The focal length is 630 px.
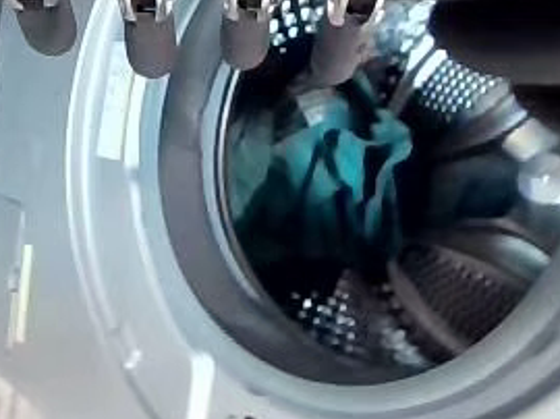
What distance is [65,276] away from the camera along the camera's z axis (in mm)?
569

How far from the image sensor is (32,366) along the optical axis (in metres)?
0.64

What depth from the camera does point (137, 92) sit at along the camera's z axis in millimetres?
504

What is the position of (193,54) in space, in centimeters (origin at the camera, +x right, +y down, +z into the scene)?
(-6.8, -12.0, 47.7)

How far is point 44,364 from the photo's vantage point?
2.027 ft

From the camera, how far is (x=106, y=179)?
527 mm

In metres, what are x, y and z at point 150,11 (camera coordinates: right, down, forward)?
(-0.033, -0.050, 0.154)

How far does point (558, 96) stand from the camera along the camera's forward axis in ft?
0.24

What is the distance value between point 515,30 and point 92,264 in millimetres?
508

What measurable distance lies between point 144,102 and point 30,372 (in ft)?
1.04

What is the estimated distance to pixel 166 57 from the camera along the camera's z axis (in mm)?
174

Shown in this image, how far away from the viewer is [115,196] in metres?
0.52

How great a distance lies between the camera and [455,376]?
0.33 m

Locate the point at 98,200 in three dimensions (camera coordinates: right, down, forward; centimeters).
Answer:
(-15.5, -0.8, 53.2)

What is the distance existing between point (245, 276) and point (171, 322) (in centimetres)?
7.5

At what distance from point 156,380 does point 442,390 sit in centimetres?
24.2
